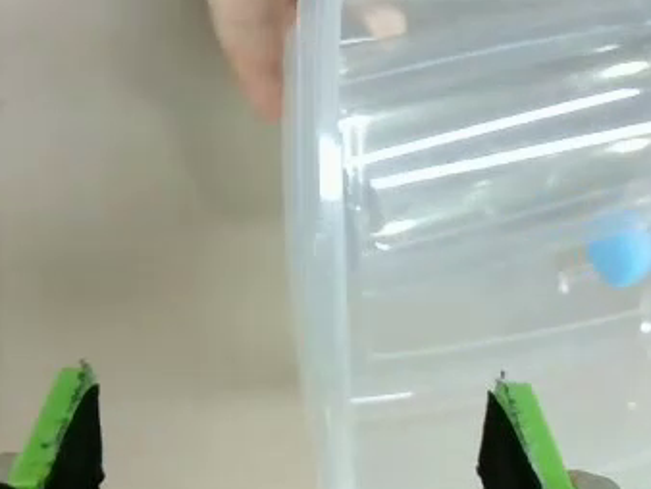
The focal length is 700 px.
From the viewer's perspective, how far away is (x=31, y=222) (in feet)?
1.03

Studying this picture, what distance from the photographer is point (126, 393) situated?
13.64 inches

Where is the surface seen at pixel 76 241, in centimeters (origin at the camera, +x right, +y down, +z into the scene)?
(-12.0, -0.1, 32.3)

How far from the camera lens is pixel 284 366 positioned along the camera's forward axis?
0.37m

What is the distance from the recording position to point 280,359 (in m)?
0.37

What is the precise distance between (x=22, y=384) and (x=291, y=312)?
0.15m

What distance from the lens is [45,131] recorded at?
1.010 ft

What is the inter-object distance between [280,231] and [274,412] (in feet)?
0.33

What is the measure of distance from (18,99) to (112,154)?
0.174ft

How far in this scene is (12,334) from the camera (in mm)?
322

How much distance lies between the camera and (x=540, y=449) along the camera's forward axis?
115 mm

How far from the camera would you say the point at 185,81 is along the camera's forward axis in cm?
32.3

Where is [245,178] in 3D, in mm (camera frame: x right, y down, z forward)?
(-39, -33, 342)

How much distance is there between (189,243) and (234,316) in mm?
45

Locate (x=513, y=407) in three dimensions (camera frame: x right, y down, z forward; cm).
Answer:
(3.6, 3.1, 12.7)

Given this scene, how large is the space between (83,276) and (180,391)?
0.08 m

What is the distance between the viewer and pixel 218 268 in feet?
1.14
